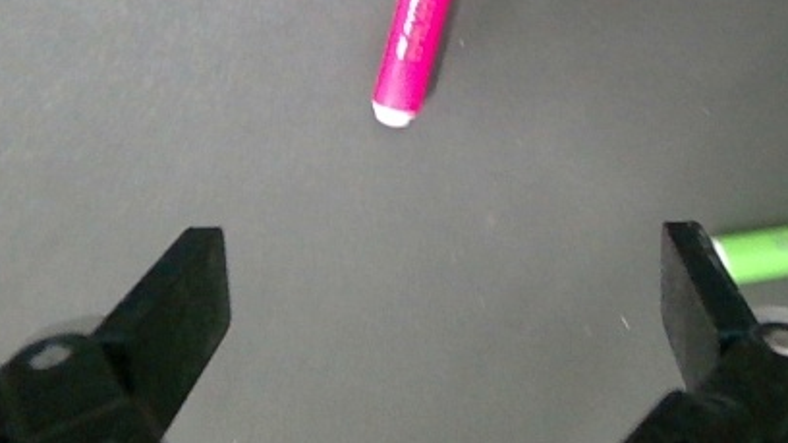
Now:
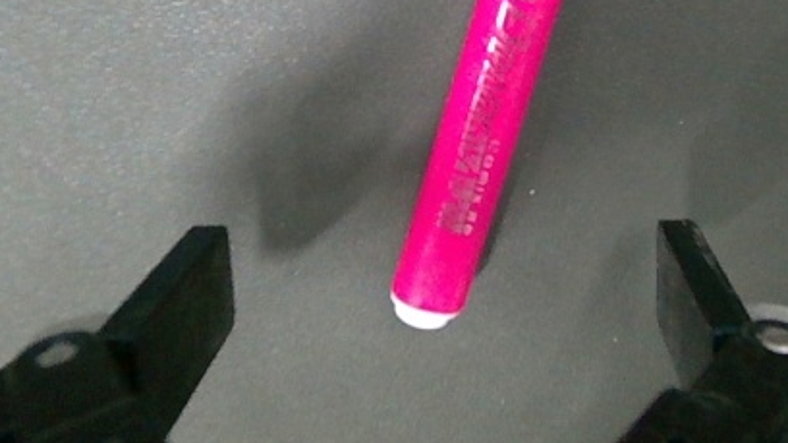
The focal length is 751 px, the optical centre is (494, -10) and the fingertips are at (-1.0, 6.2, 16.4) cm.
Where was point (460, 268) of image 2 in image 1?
[415, 81]
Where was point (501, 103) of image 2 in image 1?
out of view
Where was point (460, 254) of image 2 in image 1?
[417, 74]
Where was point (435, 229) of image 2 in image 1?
[399, 57]
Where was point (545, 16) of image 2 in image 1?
out of view
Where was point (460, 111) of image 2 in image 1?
out of view
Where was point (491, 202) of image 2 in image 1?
[434, 41]
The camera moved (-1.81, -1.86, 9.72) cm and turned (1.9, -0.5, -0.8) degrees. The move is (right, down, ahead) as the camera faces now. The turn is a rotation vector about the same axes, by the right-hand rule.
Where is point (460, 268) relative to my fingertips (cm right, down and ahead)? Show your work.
Match in image 1: (415, 81)
Lens distortion: small
With the camera's turn undone = (415, 81) rotated by (-1.9, 0.5, 0.8) degrees = (420, 105)
Shift in y = 105 - 268 = -163 px
Pixels from centre = 105 - (-10) = 115 px
Depth = (focal length × move down - pixels from centre × move ahead) / shift = (751 × (-1.86) - 115 × 9.72) / (-163) = (-1396.86 - 1117.8) / (-163) = -2514.66 / (-163) = 15.4 cm
Right of the camera = (x - centre x) × depth / focal length = (460 - 494) × 15.4 / 751 = -0.7 cm
Down from the camera = (y - centre y) × depth / focal length = (268 - (-10)) × 15.4 / 751 = 5.7 cm
Offset = (right, down, depth) - fingertips = (-0.7, 5.7, 15.4) - (-1.0, 6.2, 16.4) = (0.3, -0.5, -1.0) cm
Is that point where the fingertips would close? yes
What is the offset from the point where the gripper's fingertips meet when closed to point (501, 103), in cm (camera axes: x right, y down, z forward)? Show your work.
Match in image 1: out of view, so can't triangulate
Estimated depth ≈ 14.7 cm
Right of the camera = (x - centre x) × depth / focal length = (501 - 494) × 14.7 / 751 = 0.1 cm
Down from the camera = (y - centre y) × depth / focal length = (103 - (-10)) × 14.7 / 751 = 2.2 cm
Offset = (right, down, depth) - fingertips = (0.1, 2.2, 14.7) - (-1.0, 6.2, 16.4) = (1.1, -4.0, -1.7) cm
Is that point where the fingertips would close? no
